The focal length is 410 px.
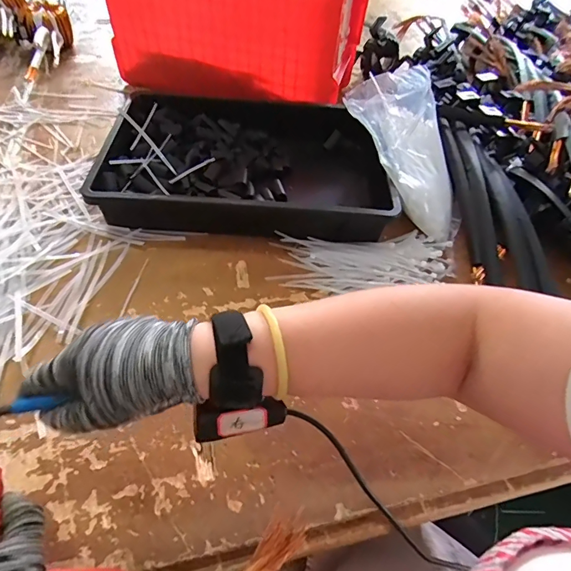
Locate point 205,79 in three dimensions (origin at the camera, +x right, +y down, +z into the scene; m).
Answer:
(-0.134, -0.346, 0.696)

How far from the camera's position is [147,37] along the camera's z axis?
2.169ft

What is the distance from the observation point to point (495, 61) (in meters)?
0.689

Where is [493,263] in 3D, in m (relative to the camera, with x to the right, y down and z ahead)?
(0.244, -0.026, 0.485)

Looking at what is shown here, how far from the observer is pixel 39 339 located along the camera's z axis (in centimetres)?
41.8

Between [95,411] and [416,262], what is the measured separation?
38.3cm

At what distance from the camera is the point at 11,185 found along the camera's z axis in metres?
0.539

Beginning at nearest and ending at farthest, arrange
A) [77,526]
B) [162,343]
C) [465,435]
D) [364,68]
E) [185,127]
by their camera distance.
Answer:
[162,343] → [77,526] → [465,435] → [185,127] → [364,68]

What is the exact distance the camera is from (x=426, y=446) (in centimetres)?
38.1

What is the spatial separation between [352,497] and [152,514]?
16.3 centimetres

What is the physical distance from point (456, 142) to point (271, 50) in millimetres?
309

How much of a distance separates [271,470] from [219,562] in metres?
0.077

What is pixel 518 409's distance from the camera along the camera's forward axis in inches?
10.94

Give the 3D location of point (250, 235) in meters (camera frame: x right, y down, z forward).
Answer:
(-0.044, -0.063, 0.523)

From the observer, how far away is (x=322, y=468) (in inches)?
14.22

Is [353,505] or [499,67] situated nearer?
[353,505]

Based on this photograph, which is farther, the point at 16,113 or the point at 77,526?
the point at 16,113

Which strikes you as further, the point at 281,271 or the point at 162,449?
the point at 281,271

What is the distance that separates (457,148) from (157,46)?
1.623 ft

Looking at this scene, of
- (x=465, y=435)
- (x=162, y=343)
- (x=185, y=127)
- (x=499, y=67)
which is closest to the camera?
(x=162, y=343)

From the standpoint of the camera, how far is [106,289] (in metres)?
0.464

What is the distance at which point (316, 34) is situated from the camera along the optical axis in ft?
1.957

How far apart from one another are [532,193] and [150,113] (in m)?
0.531
